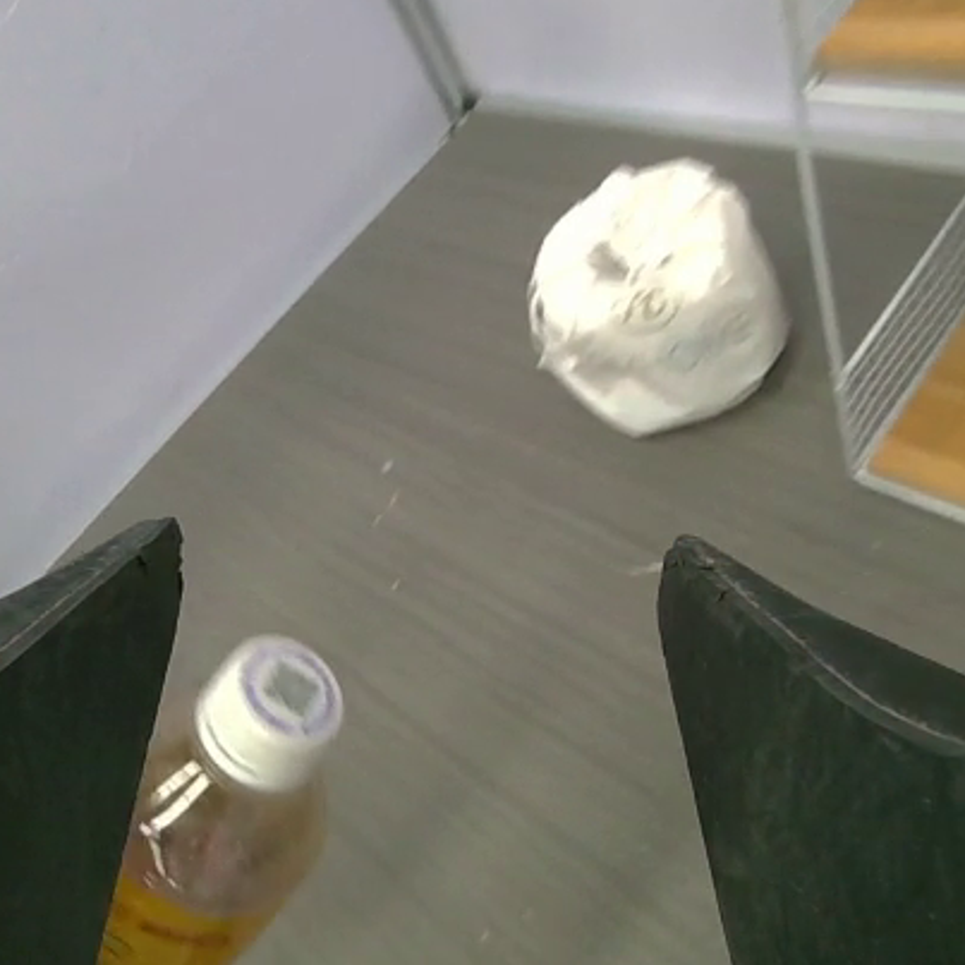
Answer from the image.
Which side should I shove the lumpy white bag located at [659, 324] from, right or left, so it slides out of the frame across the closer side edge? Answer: left
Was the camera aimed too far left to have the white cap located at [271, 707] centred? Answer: no
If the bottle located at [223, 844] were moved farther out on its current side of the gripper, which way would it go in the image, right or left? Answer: left
